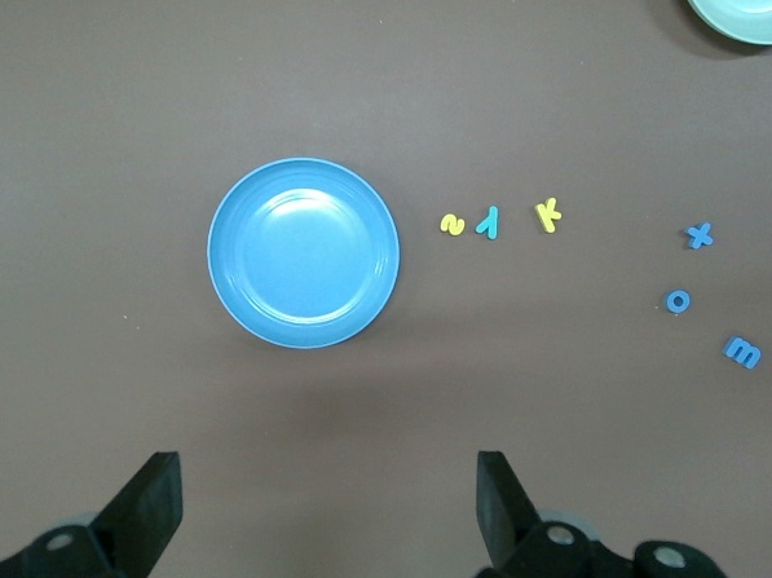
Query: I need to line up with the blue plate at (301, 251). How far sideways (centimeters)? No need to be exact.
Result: It comes to 5 cm to the left.
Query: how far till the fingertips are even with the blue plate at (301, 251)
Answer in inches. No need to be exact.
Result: 15 in from the fingertips.
